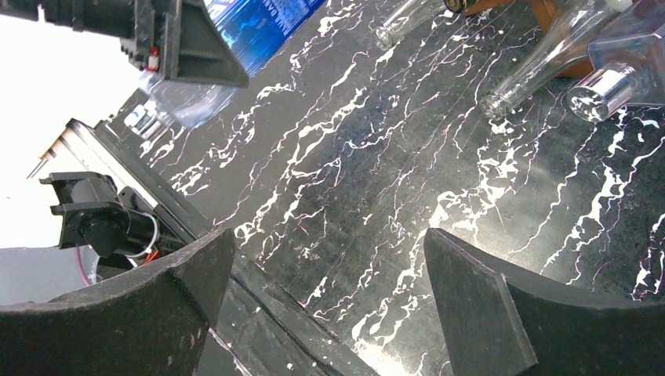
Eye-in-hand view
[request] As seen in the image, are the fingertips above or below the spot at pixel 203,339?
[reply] above
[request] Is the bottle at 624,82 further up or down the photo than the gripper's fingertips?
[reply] up
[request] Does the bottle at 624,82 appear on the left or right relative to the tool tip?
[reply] right
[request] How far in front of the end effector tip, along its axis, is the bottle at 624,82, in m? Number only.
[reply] 0.133
